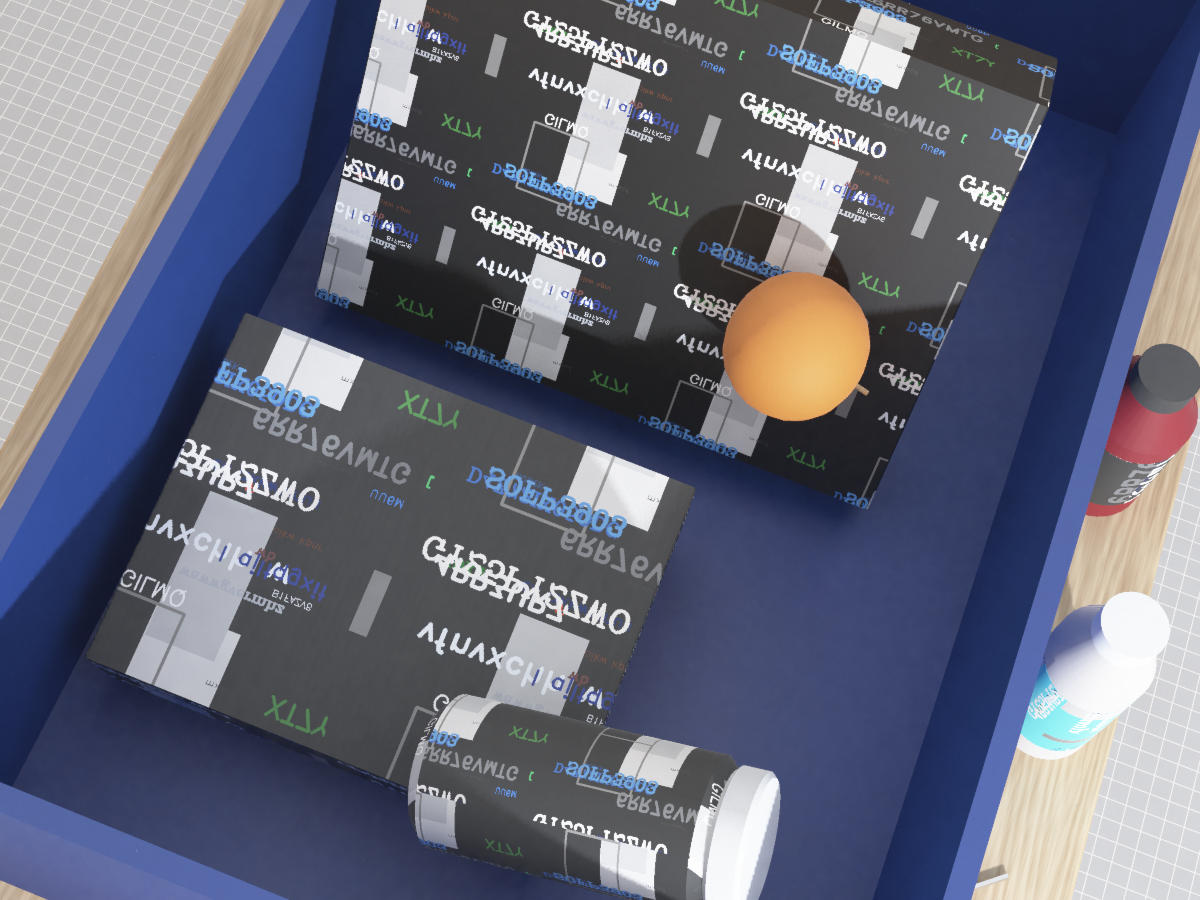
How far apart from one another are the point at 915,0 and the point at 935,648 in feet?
1.15

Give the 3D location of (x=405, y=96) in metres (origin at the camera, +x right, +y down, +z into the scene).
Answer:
(-0.089, -0.161, 0.919)

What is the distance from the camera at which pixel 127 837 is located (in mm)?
736

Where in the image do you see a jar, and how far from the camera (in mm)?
[591, 804], 782 mm

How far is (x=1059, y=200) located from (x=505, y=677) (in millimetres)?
429

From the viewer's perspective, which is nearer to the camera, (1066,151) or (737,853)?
(737,853)

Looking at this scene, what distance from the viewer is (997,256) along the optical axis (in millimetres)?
1072

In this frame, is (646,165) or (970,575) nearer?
(646,165)

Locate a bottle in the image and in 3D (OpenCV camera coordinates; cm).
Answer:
(1092,672), at (21.3, 9.6, 87.3)

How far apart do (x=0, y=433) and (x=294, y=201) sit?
85.4 centimetres

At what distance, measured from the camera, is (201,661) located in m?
0.87

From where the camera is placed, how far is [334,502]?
35.14 inches

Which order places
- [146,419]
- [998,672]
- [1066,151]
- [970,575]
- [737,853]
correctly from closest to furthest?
1. [737,853]
2. [998,672]
3. [146,419]
4. [970,575]
5. [1066,151]

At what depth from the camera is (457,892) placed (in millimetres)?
906

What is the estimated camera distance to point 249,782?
0.92 meters

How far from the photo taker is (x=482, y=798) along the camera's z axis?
0.80 metres

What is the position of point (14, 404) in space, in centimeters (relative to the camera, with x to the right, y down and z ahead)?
(-51.4, -4.0, 177.2)

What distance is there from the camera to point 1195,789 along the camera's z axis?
5.702 feet

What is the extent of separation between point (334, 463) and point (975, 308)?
36.2 cm
